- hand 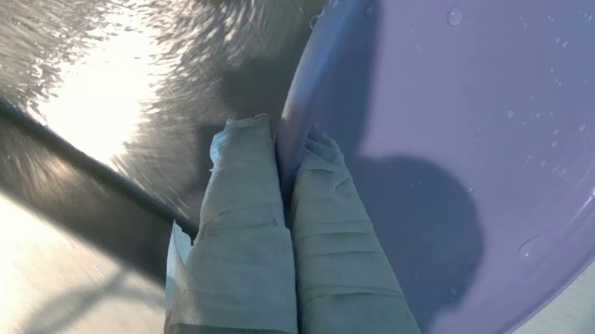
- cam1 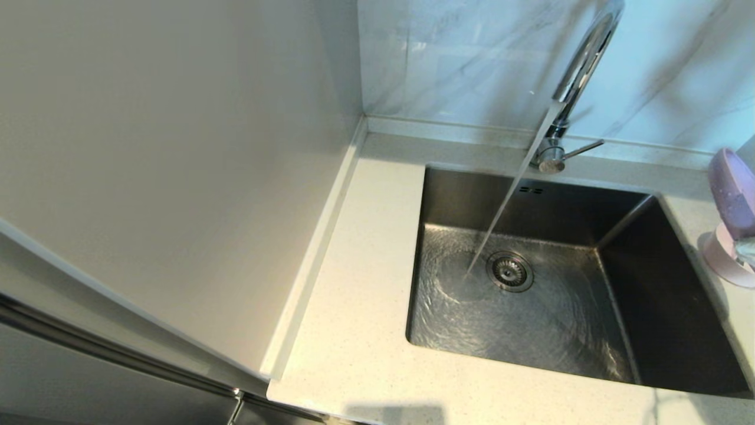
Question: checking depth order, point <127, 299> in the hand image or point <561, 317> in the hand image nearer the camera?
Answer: Of point <127, 299> in the hand image and point <561, 317> in the hand image, the lower depth value goes to point <127, 299> in the hand image.

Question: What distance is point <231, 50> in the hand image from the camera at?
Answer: The z-distance from the camera to point <231, 50> in the hand image is 55.9 cm.

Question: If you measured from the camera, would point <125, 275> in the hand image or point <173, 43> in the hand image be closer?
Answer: Comparing point <125, 275> in the hand image with point <173, 43> in the hand image, the nearer to the camera is point <125, 275> in the hand image.

